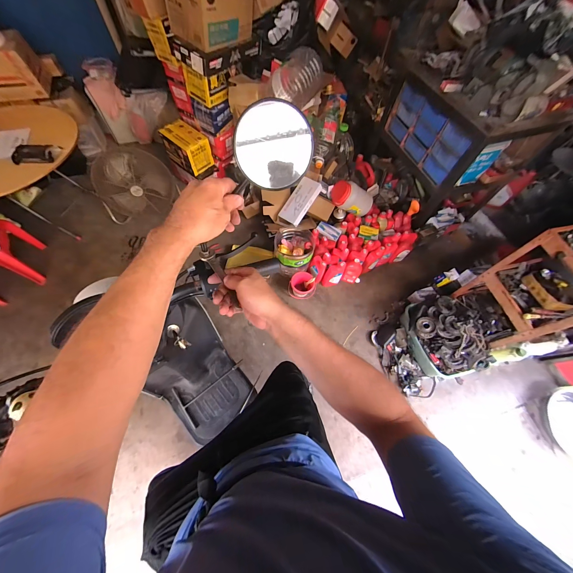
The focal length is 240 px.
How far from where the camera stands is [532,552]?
19.5cm

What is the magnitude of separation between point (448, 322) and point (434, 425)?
0.715m

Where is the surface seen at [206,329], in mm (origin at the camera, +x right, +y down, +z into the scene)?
(-344, 185, 1031)

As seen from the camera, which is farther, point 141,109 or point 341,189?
point 141,109

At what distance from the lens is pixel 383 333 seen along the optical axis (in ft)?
5.203

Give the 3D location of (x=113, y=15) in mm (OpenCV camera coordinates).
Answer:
(-1261, -1976, 1762)

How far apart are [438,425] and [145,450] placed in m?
1.731

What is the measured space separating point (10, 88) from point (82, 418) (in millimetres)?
2735

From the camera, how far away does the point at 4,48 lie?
1.552 m

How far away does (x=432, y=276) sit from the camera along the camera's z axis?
180.2 centimetres

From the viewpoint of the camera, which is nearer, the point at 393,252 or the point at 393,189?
the point at 393,252

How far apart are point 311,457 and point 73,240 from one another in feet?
7.483

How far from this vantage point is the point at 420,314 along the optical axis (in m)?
1.460

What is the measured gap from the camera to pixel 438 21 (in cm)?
147.8

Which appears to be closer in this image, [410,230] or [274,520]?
[274,520]

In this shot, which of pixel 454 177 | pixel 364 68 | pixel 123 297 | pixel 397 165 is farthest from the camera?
pixel 397 165

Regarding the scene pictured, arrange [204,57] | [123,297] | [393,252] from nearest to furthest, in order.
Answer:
[123,297] < [204,57] < [393,252]

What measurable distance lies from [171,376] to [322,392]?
923mm

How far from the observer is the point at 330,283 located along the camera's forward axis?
5.630 feet

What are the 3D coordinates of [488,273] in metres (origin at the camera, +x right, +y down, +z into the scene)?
(1.107, -0.069, 1.324)

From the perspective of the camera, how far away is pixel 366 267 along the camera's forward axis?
1742 mm

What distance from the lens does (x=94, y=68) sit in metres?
1.912

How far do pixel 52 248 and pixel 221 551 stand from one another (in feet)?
7.758
